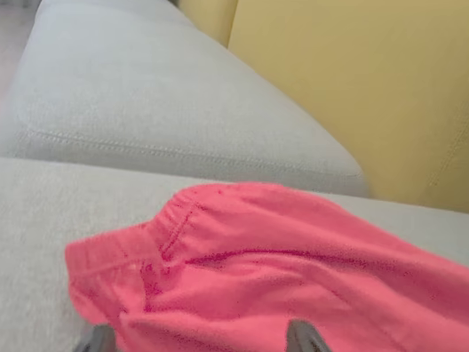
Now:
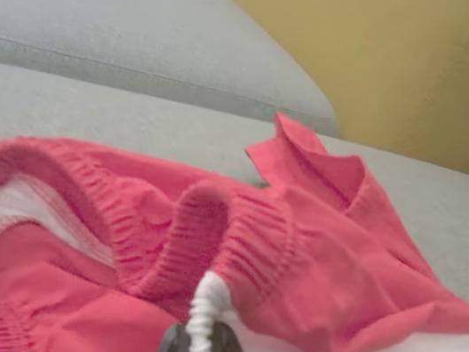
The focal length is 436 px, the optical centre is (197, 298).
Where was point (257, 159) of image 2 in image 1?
hidden
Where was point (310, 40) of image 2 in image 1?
[333, 104]
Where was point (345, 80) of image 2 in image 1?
[369, 139]
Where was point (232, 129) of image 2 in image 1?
hidden
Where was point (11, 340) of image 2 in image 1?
moved
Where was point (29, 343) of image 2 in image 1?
out of view
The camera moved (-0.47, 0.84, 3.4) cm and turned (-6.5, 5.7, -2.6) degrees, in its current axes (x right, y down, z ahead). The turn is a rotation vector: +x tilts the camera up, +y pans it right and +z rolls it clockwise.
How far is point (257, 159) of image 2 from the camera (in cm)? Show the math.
In image 1: hidden, so can't triangulate
Estimated depth: about 24.4 cm
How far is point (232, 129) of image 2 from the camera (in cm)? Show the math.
In image 1: hidden, so can't triangulate
Estimated depth: about 34.4 cm
